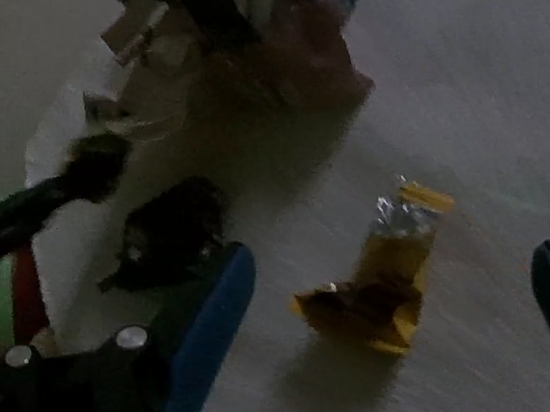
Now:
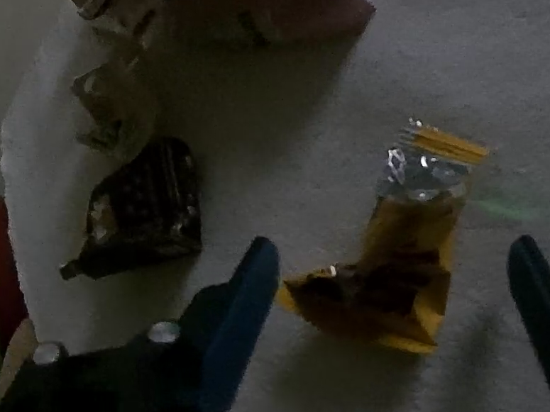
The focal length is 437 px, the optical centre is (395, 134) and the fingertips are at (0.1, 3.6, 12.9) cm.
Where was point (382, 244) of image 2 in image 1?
[370, 267]
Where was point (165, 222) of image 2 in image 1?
[193, 246]
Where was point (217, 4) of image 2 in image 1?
[245, 70]
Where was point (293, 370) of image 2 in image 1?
[296, 369]
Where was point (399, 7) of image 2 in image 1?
[395, 82]
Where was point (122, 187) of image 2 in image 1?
[155, 215]
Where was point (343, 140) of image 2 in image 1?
[346, 189]
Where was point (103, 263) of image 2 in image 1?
[136, 279]
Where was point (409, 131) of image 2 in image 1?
[395, 184]
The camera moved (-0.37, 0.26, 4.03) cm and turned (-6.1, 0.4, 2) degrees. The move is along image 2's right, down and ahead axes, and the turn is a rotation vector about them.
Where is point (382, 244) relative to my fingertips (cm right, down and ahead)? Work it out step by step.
Match in image 1: (370, 267)
Lens distortion: too large to triangulate
Depth by eye ≈ 11.7 cm
Right of the camera = (x - centre x) * depth / focal length = (382 - 395) * 11.7 / 437 = -0.3 cm
Down from the camera = (y - centre y) * depth / focal length = (244 - 134) * 11.7 / 437 = 2.9 cm
Offset = (right, down, depth) - fingertips = (-0.3, 2.9, 11.7) - (0.1, 3.6, 12.9) = (-0.4, -0.7, -1.2) cm
Would closing now pinch that exact spot? yes
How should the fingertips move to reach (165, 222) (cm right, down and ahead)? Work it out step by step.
Match in image 1: (193, 246)
Lens distortion: too large to triangulate
Depth by eye ≈ 16.3 cm
Right of the camera ≈ -9.7 cm
Down from the camera ≈ 3.7 cm
Offset = (right, down, depth) - fingertips = (-9.7, 3.7, 16.3) - (0.1, 3.6, 12.9) = (-9.8, 0.1, 3.4) cm
Would closing now pinch that exact spot? no
